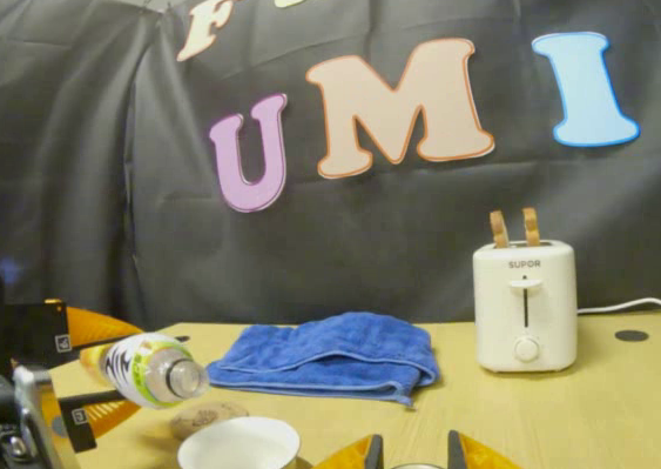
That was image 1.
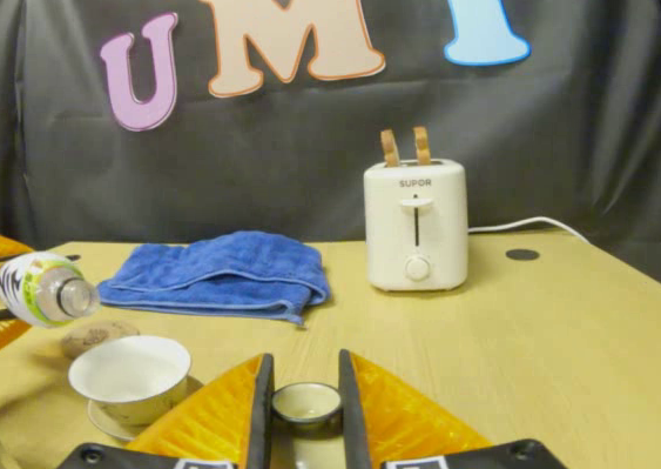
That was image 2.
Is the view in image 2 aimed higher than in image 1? No
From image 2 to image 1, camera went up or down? Up
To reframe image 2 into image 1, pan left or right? Left
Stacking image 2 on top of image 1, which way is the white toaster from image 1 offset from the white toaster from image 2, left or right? Right
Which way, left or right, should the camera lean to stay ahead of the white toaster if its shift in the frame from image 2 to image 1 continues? Right
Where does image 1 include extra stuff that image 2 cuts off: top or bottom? Top
